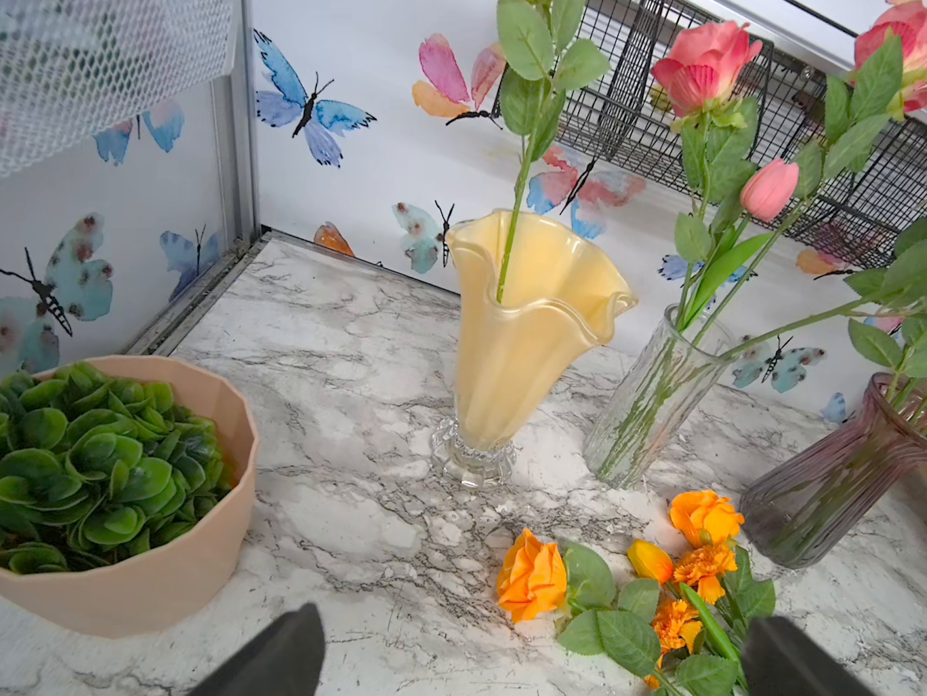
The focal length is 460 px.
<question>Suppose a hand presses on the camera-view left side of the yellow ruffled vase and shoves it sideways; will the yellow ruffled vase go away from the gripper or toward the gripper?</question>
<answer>Away from the gripper.</answer>
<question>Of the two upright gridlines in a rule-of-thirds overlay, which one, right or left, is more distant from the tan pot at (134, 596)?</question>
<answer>Right.</answer>
